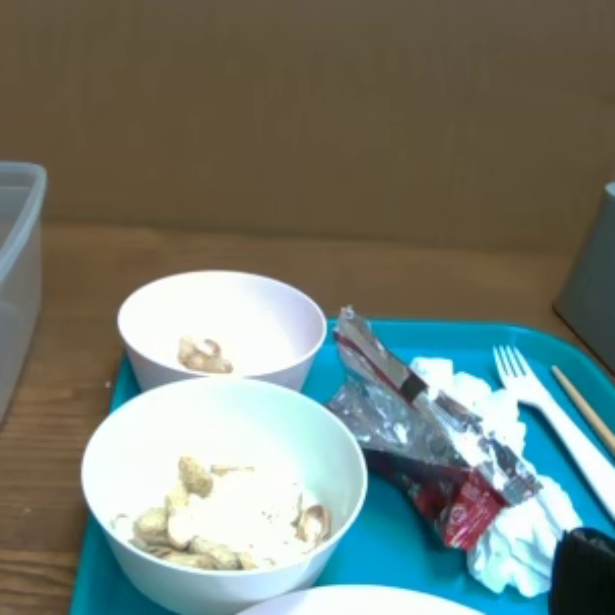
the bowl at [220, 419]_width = 11 centimeters.
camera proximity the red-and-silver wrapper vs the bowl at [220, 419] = The red-and-silver wrapper.
